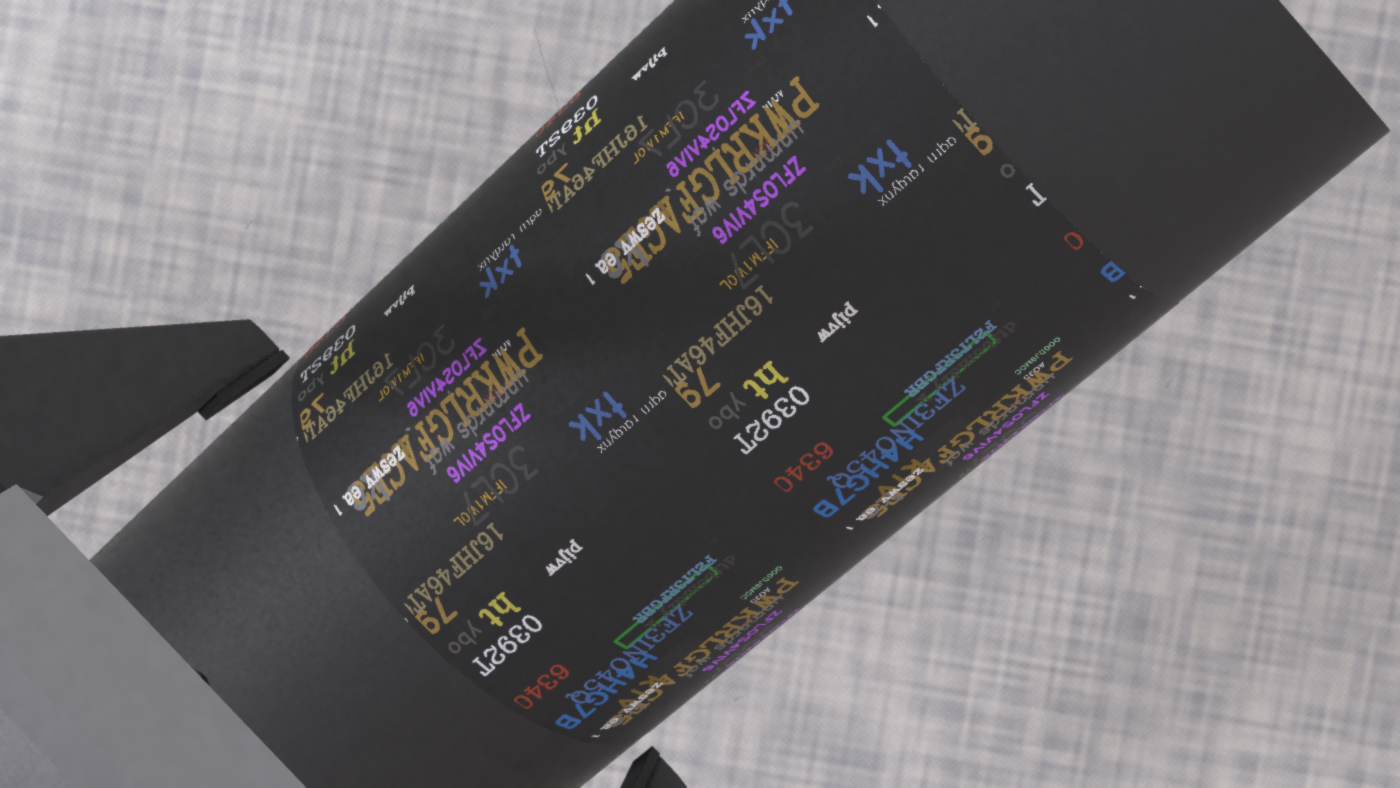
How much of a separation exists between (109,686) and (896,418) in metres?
0.13

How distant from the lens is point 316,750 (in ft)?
1.09

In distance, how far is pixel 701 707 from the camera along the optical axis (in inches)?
21.26

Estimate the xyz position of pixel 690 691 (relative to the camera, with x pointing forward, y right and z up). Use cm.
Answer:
(34.7, -0.2, -4.9)

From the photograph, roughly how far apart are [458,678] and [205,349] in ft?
0.21

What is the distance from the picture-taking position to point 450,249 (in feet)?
1.08

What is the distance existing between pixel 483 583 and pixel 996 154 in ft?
0.33

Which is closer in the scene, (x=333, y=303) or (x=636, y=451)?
(x=636, y=451)

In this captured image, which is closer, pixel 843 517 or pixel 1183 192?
pixel 1183 192

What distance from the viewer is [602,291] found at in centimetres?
30.7

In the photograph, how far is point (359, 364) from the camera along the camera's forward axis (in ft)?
1.09

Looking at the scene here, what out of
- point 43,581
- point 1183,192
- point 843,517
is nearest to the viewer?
point 43,581

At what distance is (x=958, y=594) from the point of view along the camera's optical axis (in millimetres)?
539

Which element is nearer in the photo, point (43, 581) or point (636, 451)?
point (43, 581)

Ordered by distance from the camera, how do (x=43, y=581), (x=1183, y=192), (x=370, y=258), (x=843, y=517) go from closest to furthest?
(x=43, y=581)
(x=1183, y=192)
(x=843, y=517)
(x=370, y=258)

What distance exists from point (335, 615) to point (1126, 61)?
0.14m

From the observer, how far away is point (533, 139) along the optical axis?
334mm

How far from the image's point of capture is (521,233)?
0.32 metres

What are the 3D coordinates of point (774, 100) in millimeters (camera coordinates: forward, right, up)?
(297, 10, 41)

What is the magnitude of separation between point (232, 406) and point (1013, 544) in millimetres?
203

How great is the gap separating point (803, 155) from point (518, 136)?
0.25 m

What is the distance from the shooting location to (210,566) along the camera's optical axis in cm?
33.7

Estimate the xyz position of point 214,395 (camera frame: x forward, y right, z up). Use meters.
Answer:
(0.321, -0.074, 0.000)
